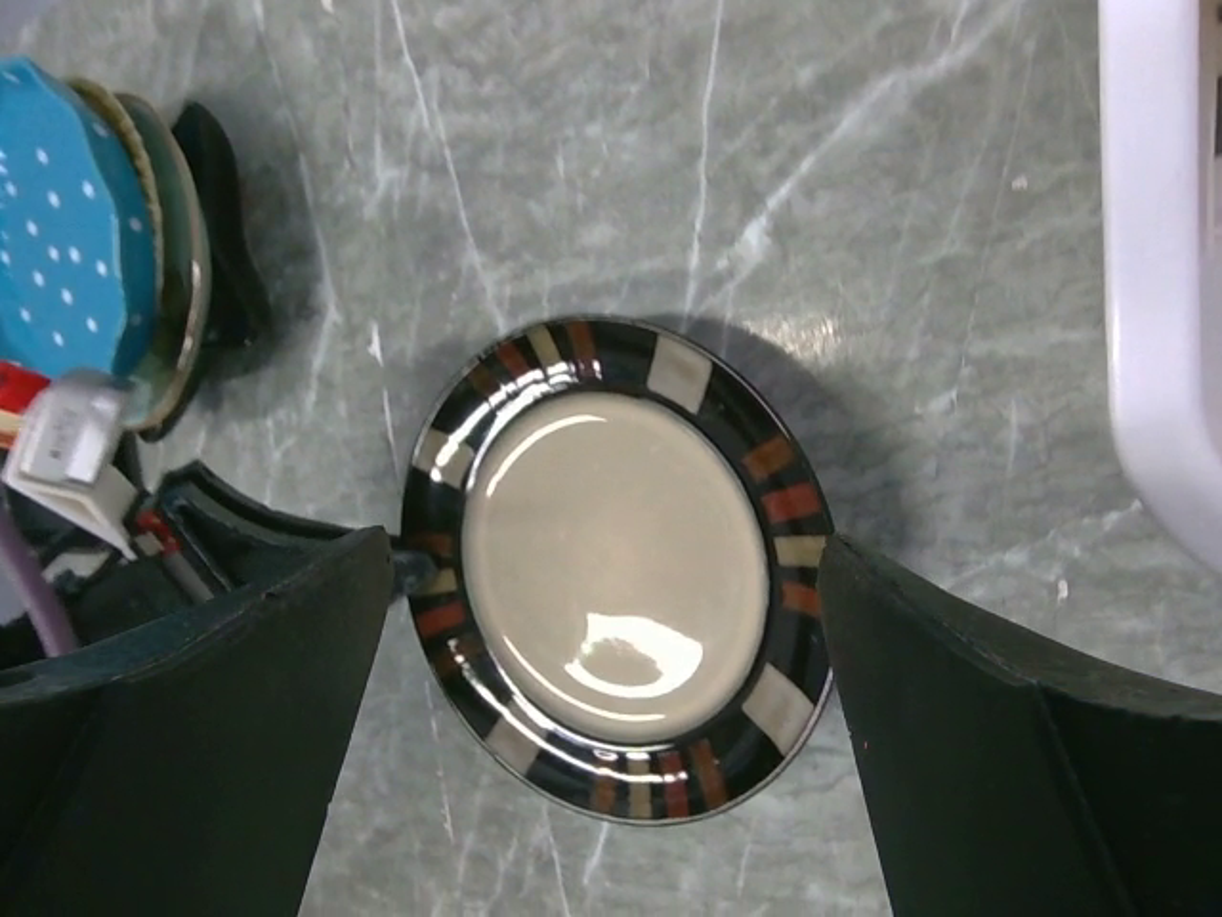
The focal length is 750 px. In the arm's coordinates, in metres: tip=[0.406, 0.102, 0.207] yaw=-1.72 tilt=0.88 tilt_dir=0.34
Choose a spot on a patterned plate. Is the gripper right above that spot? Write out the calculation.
Patterned plate: at (673, 778)
Going straight down, the gripper lands at: (809, 461)
Offset right in the image ~ -0.056 m
Offset up in the image ~ -0.142 m
Image right, in the arm's axes = (cos(yaw), sin(yaw)) = (cos(-1.72), sin(-1.72)) = (-0.149, -0.989)
Image up, in the arm's axes = (-sin(yaw), cos(yaw)) = (0.989, -0.149)
Move = offset right * image right + offset up * image up = -0.056 * (-0.149, -0.989) + (-0.142) * (0.989, -0.149) = (-0.132, 0.077) m
Goal = tip + move = (0.406, 0.102) + (-0.132, 0.077) = (0.274, 0.179) m
Distance to move = sqrt((-0.132)**2 + 0.077**2) = 0.153 m
Lined up (within 0.02 m)? 0.153 >= 0.02, so no
